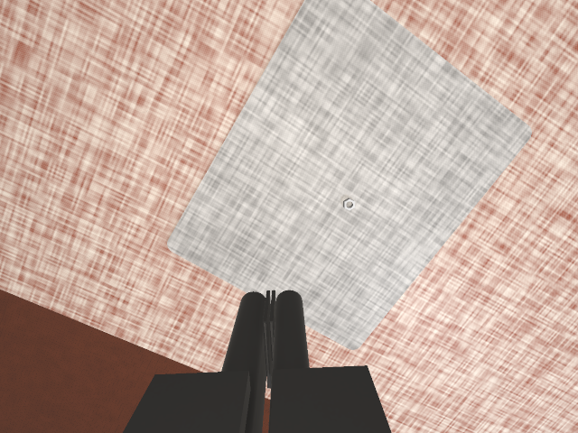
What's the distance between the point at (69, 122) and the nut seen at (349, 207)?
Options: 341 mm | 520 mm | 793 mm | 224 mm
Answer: 341 mm
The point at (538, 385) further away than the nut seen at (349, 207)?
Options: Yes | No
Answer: Yes
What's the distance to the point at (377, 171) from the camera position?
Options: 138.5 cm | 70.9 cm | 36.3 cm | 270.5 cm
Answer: 36.3 cm
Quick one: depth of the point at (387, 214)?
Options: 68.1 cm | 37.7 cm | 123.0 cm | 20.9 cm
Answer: 37.7 cm
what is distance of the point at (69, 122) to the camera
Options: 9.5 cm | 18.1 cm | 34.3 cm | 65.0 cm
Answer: 34.3 cm
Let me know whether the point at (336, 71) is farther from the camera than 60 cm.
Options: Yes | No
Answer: No
